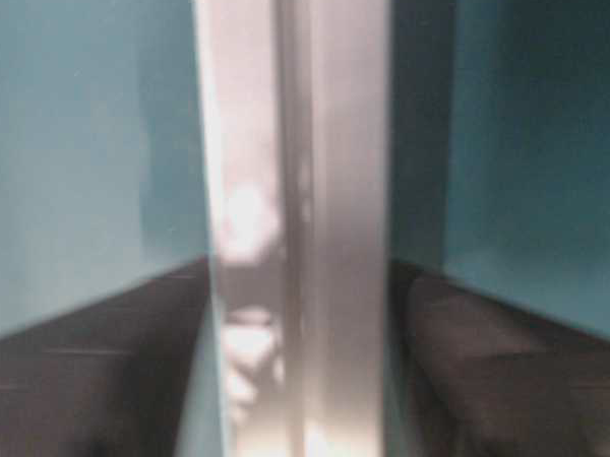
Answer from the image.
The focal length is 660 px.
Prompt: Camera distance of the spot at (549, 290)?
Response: Around 0.173 m.

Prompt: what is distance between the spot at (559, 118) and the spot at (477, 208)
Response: Around 0.029 m.

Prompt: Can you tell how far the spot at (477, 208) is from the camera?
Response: Around 0.167 m.

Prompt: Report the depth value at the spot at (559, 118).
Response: Around 0.159 m.

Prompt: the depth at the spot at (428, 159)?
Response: Around 0.164 m.

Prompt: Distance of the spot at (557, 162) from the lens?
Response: Around 0.162 m.

